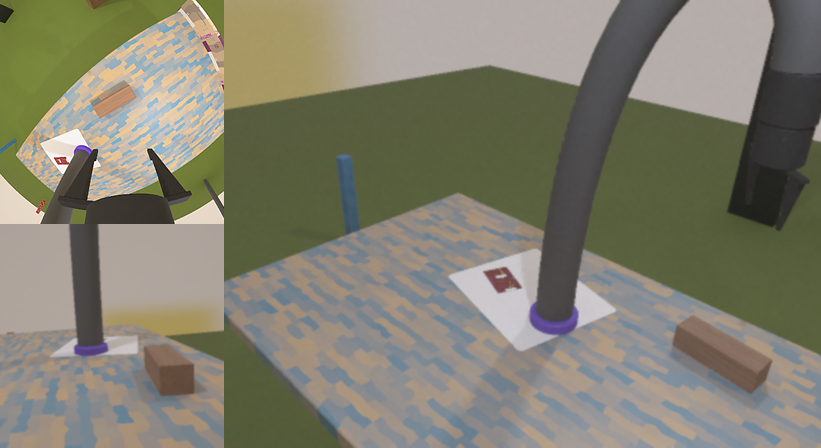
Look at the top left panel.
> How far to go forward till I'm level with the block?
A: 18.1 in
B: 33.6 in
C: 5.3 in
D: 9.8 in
D
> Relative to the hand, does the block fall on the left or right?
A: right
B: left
B
